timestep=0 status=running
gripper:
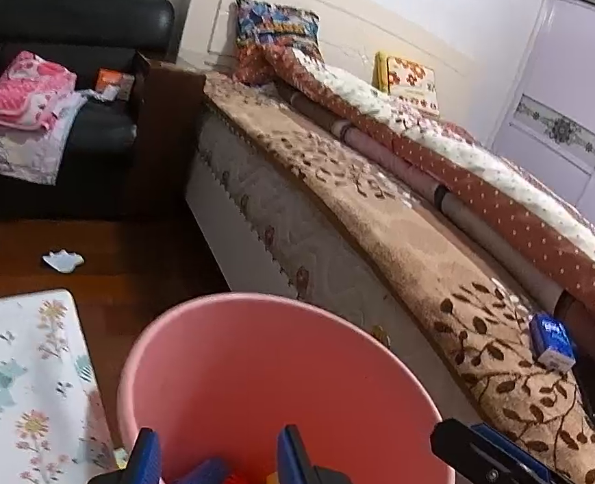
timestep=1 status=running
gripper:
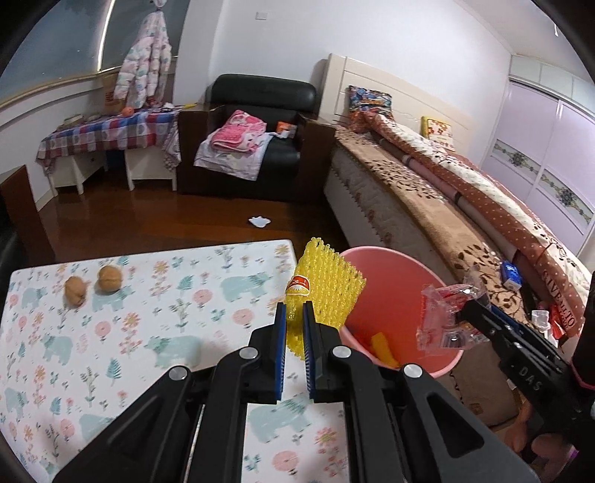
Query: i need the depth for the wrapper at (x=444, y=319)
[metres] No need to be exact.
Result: Estimated at 0.14 m.
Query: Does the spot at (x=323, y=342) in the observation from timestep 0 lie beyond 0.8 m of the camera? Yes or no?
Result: No
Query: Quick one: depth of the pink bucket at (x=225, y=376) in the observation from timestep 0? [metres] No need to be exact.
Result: The camera is 0.32 m from the pink bucket at (x=225, y=376) in the observation from timestep 0.
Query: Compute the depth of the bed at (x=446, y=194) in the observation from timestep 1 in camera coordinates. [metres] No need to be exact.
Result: Roughly 0.74 m from the viewpoint.
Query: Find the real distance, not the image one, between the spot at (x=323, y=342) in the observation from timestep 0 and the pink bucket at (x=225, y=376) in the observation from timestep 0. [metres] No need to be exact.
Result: Looks like 0.08 m.
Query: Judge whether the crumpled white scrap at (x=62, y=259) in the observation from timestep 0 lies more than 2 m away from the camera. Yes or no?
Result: No
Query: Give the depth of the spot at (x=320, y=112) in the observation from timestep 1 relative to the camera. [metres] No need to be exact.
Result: Depth: 1.54 m.
